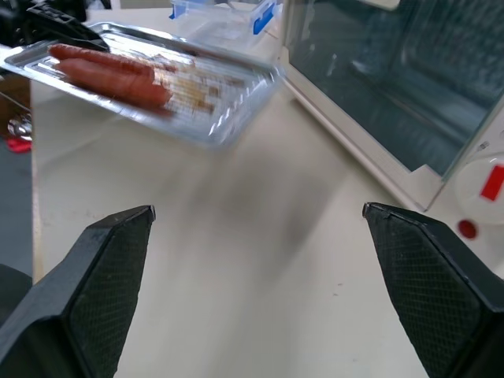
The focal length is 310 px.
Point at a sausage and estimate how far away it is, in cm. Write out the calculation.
Pixel: (131, 88)
Edge pixels: (109, 96), (116, 72)
Apparent span = sqrt((116 - 109)^2 + (96 - 72)^2) = 25 px
Physical span: about 2.2 cm
Depth = focal length * physical span / apparent span = 310 * 2.2 / 25 = 27.3 cm
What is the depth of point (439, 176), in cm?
22.8
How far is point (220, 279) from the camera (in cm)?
20.3
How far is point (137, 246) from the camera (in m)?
0.085
